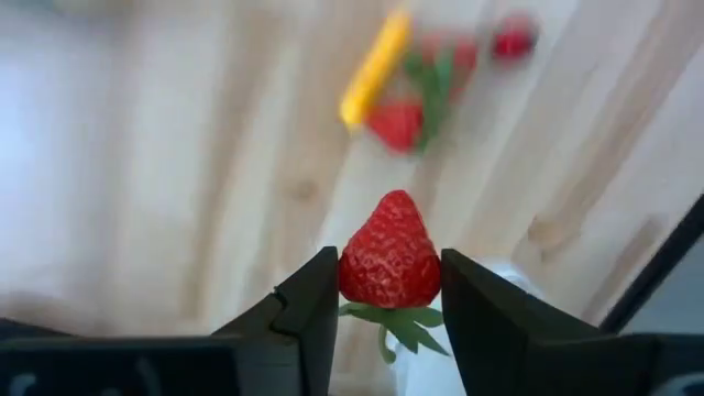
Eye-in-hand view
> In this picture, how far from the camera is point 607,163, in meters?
Roughly 0.224 meters from the viewpoint.
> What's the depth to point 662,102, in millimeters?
About 207 millimeters.
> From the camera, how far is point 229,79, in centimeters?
That's 20.1 centimeters.
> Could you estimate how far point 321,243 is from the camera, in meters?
0.246 meters from the camera.
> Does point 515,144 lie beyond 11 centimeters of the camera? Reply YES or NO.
YES
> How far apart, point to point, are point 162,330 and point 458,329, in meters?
I get 0.269 meters.
